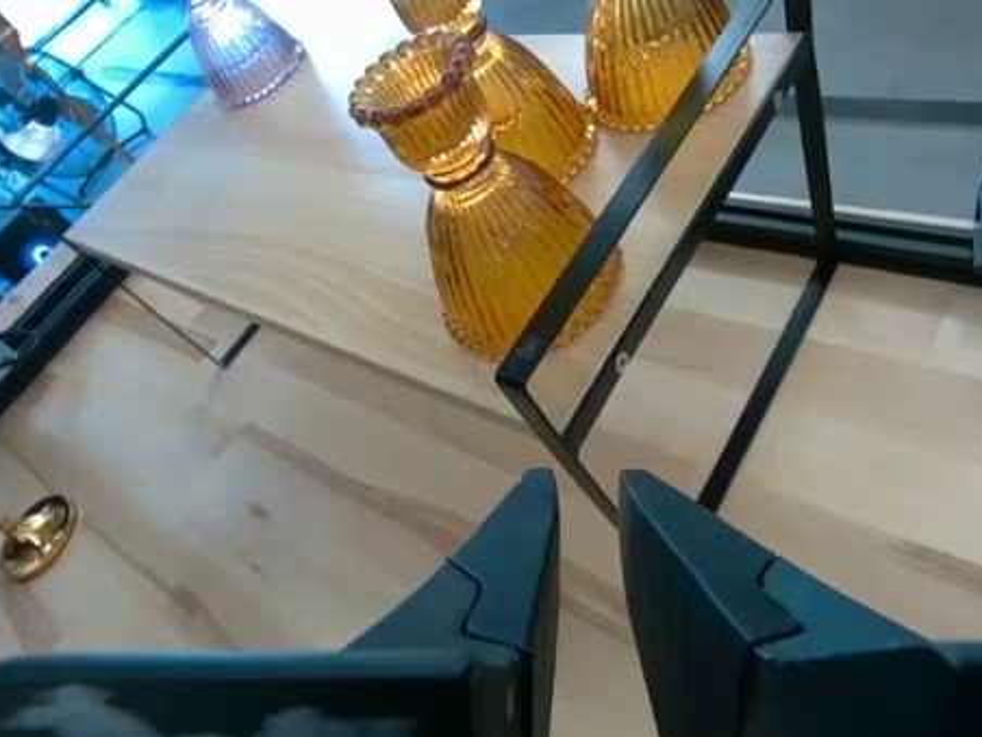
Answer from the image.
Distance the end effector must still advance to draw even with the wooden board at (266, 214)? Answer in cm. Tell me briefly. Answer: 27.7 centimeters in the pointing direction.
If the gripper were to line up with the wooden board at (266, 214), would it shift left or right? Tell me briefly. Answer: Should be left.
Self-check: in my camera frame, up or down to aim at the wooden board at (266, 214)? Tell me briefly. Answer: Up from the camera's view.
